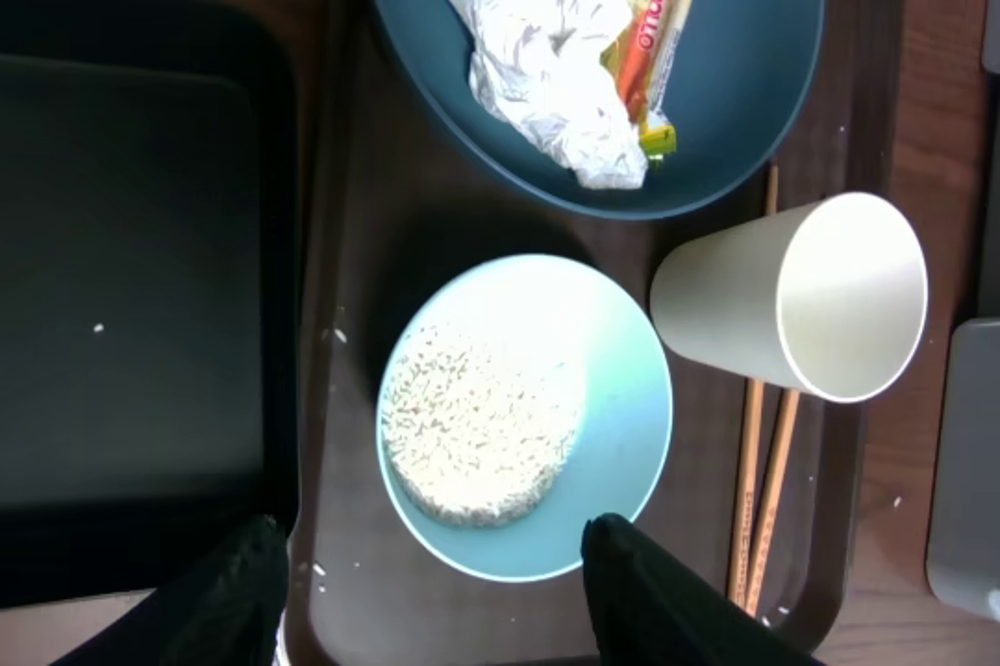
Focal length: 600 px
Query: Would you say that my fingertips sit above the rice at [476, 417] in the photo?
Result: No.
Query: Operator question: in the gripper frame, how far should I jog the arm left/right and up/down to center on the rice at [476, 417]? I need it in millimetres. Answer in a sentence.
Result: The sideways and vertical offset from the gripper's axis to the rice at [476, 417] is 19 millimetres to the right and 66 millimetres down.
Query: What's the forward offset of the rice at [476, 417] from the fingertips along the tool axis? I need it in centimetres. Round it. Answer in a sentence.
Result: Along where the gripper points, the separation between its tips and the rice at [476, 417] is 14 centimetres.
